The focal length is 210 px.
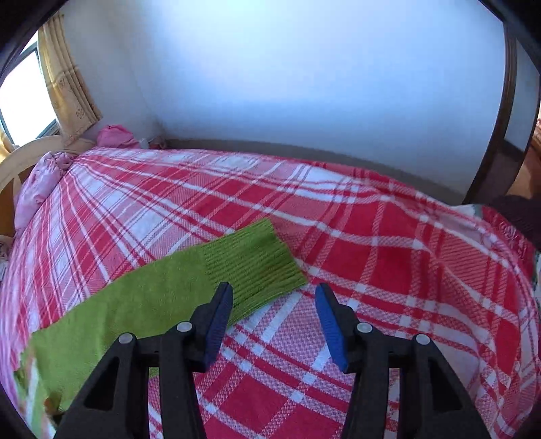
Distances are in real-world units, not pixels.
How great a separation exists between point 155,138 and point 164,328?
2021mm

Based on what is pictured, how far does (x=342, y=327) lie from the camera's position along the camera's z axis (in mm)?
74

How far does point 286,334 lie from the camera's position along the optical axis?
134 mm

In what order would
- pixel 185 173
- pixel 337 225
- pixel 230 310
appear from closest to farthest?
pixel 230 310, pixel 337 225, pixel 185 173

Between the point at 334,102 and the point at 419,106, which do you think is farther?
the point at 334,102

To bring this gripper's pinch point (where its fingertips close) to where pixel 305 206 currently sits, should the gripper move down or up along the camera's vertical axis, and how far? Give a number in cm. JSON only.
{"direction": "up", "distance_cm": 6.3}

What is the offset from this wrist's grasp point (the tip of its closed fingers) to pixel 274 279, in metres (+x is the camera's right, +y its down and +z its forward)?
(0.001, 0.001, 0.032)

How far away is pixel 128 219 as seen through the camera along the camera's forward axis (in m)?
0.263

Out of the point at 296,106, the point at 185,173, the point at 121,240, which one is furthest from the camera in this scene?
the point at 296,106

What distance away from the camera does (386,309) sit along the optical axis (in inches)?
4.96

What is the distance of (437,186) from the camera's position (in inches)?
32.04

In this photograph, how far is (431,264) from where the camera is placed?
12.0 centimetres

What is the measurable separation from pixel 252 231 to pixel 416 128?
37.06 inches

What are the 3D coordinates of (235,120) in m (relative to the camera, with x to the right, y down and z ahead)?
(-0.232, -0.719, 1.180)

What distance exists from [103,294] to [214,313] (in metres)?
0.201

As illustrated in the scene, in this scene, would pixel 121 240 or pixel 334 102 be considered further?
pixel 334 102

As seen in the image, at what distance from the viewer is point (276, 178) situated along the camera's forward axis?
27.0 centimetres

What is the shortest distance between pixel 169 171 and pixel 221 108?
1.063m

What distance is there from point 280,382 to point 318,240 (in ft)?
0.405

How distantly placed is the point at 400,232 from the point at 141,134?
6.823 ft

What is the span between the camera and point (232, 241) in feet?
0.653

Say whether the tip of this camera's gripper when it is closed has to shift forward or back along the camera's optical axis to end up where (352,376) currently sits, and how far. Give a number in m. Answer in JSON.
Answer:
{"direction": "back", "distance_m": 0.023}

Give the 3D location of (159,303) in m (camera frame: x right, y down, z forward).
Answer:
(-0.100, 0.064, 0.157)

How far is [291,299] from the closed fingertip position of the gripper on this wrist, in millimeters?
30

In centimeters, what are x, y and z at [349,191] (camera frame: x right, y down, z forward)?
(8.8, -4.6, 22.0)

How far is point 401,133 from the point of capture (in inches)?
29.24
